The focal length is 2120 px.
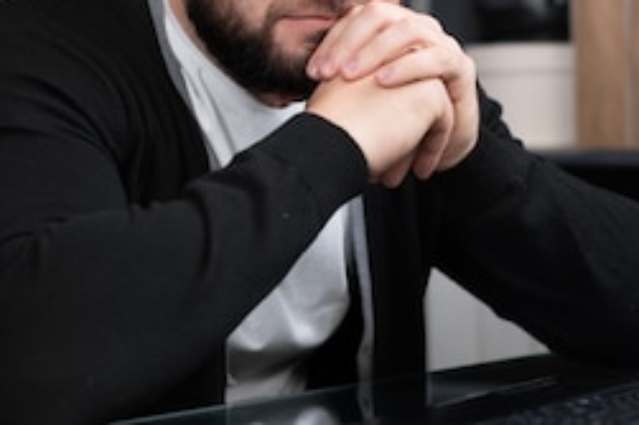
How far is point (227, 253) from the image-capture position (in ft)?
4.39

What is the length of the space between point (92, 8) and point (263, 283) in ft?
1.44

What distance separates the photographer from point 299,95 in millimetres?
1751

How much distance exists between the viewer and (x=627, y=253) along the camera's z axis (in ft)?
5.68

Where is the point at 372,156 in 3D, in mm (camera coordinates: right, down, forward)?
(37, -39, 1464)

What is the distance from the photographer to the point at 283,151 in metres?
1.42

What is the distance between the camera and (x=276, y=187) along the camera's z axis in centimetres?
138

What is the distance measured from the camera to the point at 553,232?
5.62 ft

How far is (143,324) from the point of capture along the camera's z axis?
1301 millimetres

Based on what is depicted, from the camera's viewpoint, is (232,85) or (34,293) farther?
(232,85)

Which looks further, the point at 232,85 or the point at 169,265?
the point at 232,85

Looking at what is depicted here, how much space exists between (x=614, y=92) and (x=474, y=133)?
4.81 feet

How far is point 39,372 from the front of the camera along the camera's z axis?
1240mm

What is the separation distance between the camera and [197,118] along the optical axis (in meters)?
1.70

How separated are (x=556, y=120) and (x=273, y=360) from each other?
1.54m

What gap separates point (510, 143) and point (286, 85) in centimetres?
19

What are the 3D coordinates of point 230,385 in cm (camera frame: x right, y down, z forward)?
(-7, 13, 165)

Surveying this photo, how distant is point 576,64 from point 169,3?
1396 mm

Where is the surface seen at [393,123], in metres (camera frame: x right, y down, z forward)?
(0.05, -0.06, 1.49)

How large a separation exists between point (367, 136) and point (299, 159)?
7cm
